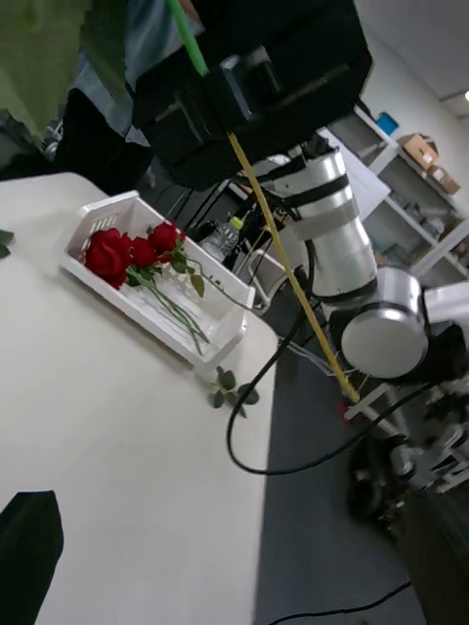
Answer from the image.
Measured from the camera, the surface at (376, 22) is 390 cm away.
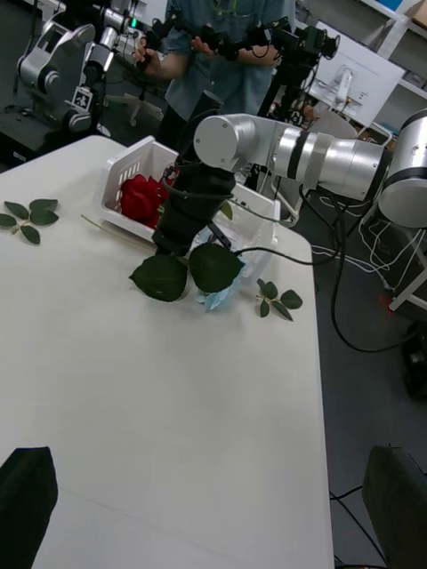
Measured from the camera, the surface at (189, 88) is 132 cm away.
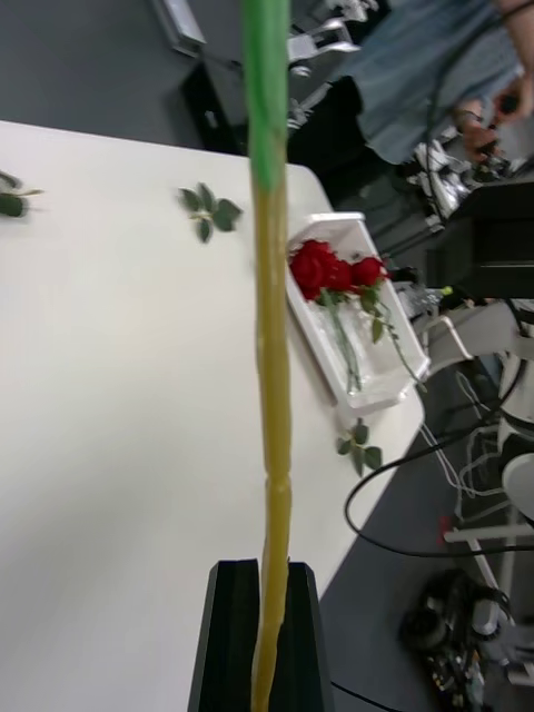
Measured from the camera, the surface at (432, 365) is 201 cm away.
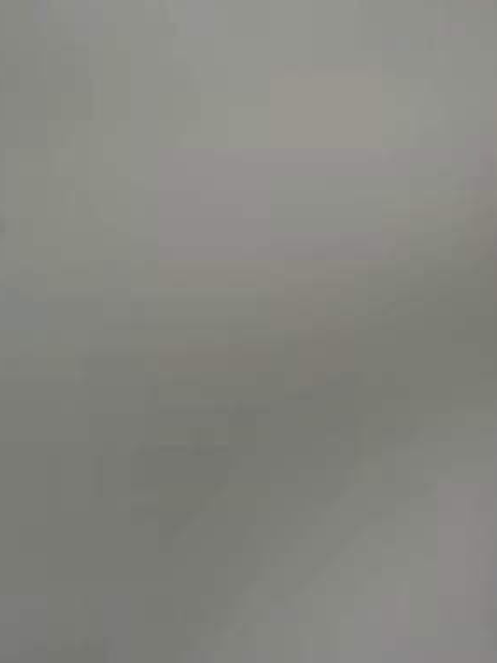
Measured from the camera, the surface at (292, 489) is 43 cm away.
